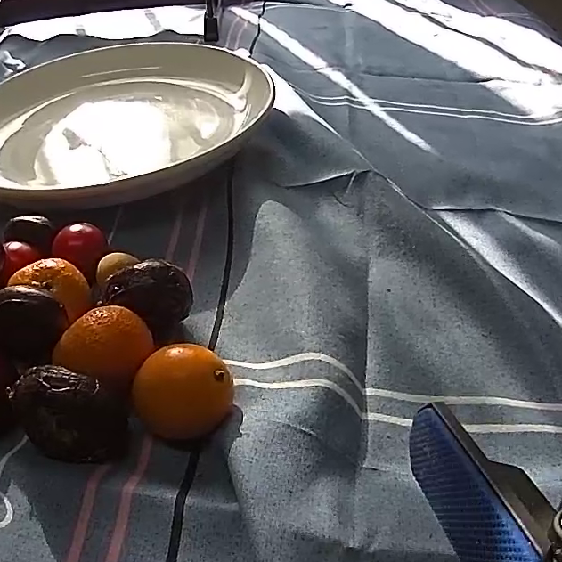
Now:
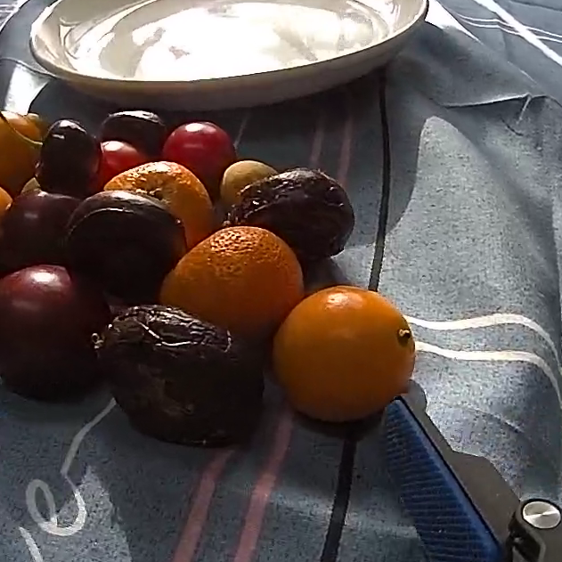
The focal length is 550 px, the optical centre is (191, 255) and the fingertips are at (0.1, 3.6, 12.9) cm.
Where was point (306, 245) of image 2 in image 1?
[156, 315]
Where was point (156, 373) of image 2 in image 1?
[51, 412]
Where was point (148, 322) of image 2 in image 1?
[42, 377]
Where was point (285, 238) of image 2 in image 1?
[138, 312]
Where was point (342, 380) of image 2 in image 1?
[178, 409]
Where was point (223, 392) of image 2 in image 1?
[96, 422]
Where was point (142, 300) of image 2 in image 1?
[39, 362]
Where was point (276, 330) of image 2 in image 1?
[133, 378]
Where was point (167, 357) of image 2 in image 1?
[56, 400]
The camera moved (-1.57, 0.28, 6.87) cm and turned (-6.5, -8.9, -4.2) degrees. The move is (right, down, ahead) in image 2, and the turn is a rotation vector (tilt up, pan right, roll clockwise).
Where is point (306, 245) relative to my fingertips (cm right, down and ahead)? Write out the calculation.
Match in image 1: (156, 315)
Lens distortion: small
Without the rotation = (156, 315) rotated by (6.5, 8.9, 4.2) degrees = (240, 253)
Disparity in x = 240 − 306 = -66 px
Pixels from centre = 240 − 191 = 49 px
Depth = (focal length × move right − pixels from centre × move ahead) ÷ disparity = (550 × (-1.57) − 49 × 6.87) ÷ (-66) = (-863.5 − 336.63) ÷ (-66) = -1200.13 ÷ (-66) = 18.2 cm
Right of the camera = (x − centre x) × depth ÷ focal length = (306 − 191) × 18.2 ÷ 550 = 3.8 cm
Down from the camera = (y − centre y) × depth ÷ focal length = (245 − 255) × 18.2 ÷ 550 = -0.3 cm
From the fingertips = (right, down, depth) − fingertips = (3.8, -0.3, 18.2) − (0.1, 3.6, 12.9) = (3.7, -3.9, 5.3) cm
If I closed now, would that point be between the fingertips? no
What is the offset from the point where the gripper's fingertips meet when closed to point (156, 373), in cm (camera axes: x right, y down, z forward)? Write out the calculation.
Match in image 1: (51, 412)
Lens distortion: too large to triangulate
Estimated depth ≈ 13.4 cm
Right of the camera = (x − centre x) × depth ÷ focal length = (156 − 191) × 13.4 ÷ 550 = -0.9 cm
Down from the camera = (y − centre y) × depth ÷ focal length = (373 − 255) × 13.4 ÷ 550 = 2.9 cm
From the fingertips = (right, down, depth) − fingertips = (-0.9, 2.9, 13.4) − (0.1, 3.6, 12.9) = (-1.0, -0.7, 0.5) cm
If I closed now, would that point be between the fingertips? maybe
